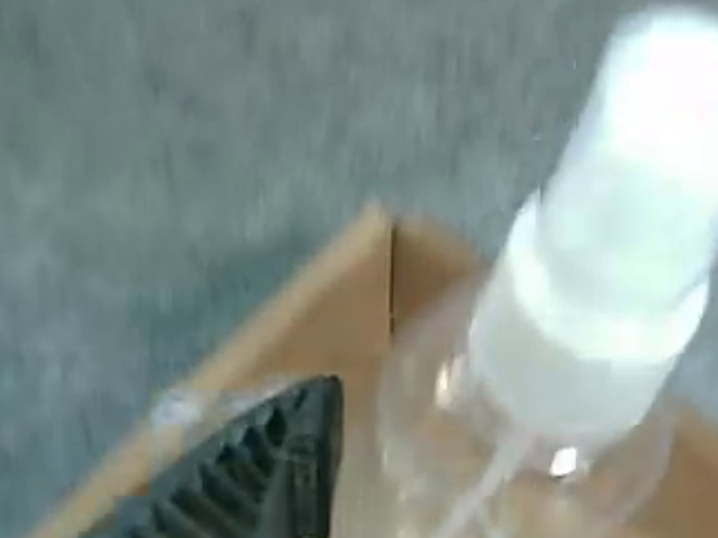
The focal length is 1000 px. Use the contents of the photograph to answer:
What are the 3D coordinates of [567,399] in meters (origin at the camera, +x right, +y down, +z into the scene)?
(0.023, 0.015, 0.112)

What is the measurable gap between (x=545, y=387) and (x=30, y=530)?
139 mm

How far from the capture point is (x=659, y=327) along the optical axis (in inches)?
4.09

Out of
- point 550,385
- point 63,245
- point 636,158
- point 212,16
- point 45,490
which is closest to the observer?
point 636,158

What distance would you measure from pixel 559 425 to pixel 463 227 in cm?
13.9

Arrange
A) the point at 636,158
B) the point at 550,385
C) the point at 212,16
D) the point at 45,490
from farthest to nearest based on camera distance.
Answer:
the point at 212,16
the point at 45,490
the point at 550,385
the point at 636,158

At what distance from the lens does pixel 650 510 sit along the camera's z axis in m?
0.21

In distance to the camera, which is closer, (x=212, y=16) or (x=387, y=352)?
(x=387, y=352)

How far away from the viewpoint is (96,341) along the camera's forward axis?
0.23m

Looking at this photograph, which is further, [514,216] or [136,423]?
[514,216]

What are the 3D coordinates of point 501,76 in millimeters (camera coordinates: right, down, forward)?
(40, -54, 278)

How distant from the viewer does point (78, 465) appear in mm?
219

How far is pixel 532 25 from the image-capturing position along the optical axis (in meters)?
0.29

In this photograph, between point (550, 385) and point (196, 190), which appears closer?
point (550, 385)

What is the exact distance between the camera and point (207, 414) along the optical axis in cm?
18.1

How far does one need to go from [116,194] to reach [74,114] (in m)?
0.03

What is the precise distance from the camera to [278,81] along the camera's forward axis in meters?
0.27

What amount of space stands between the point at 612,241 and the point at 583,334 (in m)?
0.01

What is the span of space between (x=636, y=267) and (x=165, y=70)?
20.0cm

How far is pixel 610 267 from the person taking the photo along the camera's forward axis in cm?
9.8

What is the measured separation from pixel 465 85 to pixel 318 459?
0.18m

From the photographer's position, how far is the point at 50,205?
25.0 centimetres

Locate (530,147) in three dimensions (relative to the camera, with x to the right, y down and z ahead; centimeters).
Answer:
(4.6, -3.3, 26.7)
